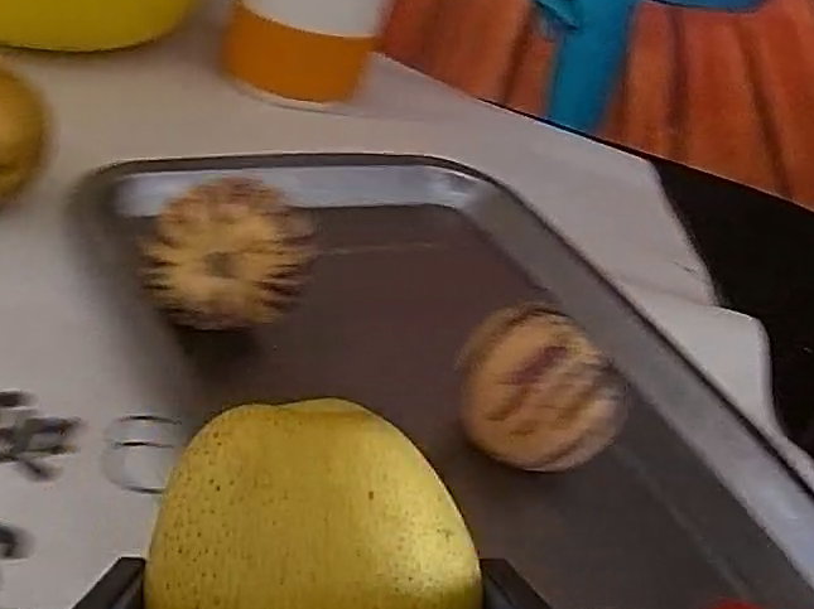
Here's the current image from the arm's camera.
**Question:** Is the striped fruit seen at 544,402 wider than 6.8 cm in width?
**Answer:** nope

**Question:** Seen from the wrist camera, is moving the striped fruit seen at 544,402 toward the metal tray seen at 692,511 a move to the right or to the left?
**Answer:** right

**Question:** is the metal tray seen at 692,511 down or up from the striped fruit seen at 544,402 in the photo? one word answer
**Answer:** down

